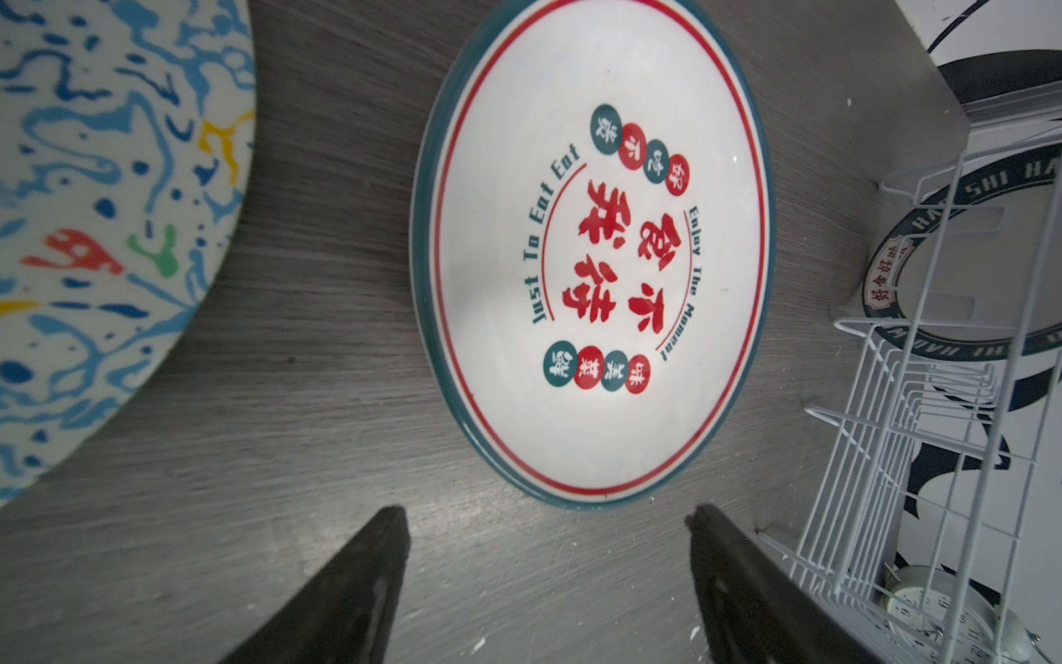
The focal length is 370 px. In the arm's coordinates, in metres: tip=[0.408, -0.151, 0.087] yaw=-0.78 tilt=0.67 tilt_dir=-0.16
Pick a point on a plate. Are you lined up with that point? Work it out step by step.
Plate: at (592, 217)
Where the gripper would land if lowered vertically: (446, 433)
Error right in the image ≈ 0.059 m
Error up in the image ≈ 0.084 m
Image right, in the arm's axes = (cos(yaw), sin(yaw)) = (cos(-0.78), sin(-0.78)) = (0.711, -0.703)
Image up, in the arm's axes = (-sin(yaw), cos(yaw)) = (0.703, 0.711)
Move = error right × image right + error up × image up = 0.059 × (0.711, -0.703) + 0.084 × (0.703, 0.711) = (0.101, 0.018) m
Target = tip + move = (0.408, -0.151) + (0.101, 0.018) = (0.509, -0.133) m
Length of the move = √(0.101² + 0.018²) = 0.103 m
Lined up (within 0.02 m)? 0.103 ≥ 0.02, so no
